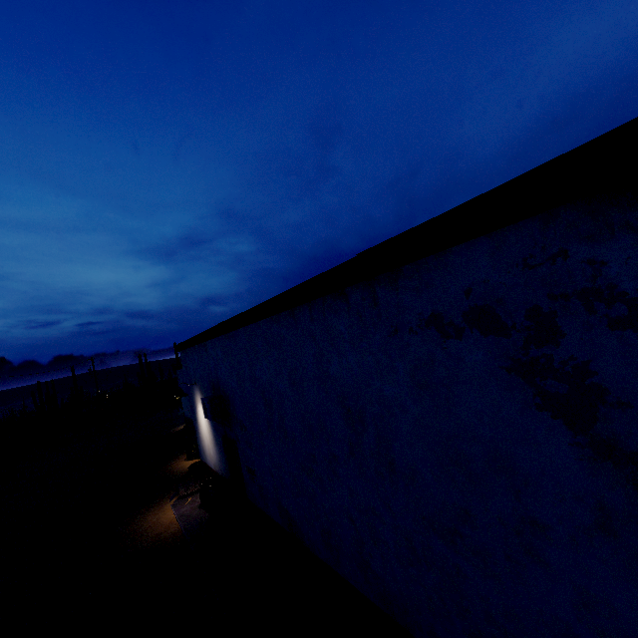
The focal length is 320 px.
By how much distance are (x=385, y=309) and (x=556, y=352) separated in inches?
58.5

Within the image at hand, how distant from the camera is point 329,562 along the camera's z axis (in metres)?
4.95

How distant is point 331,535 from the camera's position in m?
4.78

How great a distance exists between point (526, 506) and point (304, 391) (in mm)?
3014

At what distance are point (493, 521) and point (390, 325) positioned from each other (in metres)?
1.85

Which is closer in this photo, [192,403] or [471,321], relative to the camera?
[471,321]

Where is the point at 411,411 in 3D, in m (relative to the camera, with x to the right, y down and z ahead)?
(0.91, 0.91, 3.15)

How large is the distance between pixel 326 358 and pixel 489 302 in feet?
7.44

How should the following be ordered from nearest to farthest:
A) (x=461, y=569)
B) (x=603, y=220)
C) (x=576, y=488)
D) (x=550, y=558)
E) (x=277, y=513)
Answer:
(x=603, y=220)
(x=576, y=488)
(x=550, y=558)
(x=461, y=569)
(x=277, y=513)

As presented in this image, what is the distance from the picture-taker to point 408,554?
349 centimetres

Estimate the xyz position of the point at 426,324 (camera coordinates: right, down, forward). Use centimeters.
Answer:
(96, 5, 286)

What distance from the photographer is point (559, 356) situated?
206 cm

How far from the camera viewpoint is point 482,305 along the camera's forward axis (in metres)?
2.42

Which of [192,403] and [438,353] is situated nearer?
[438,353]

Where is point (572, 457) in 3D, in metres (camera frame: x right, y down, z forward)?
(1.66, 0.90, 2.09)

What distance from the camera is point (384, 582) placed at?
390cm

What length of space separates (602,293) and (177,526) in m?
10.6

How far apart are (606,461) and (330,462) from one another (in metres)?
3.22

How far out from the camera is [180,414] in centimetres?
3130

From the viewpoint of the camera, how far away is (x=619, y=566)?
197 centimetres

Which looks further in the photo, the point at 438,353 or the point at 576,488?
the point at 438,353

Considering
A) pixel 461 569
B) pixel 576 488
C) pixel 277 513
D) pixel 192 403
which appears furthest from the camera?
pixel 192 403

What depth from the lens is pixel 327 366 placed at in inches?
166
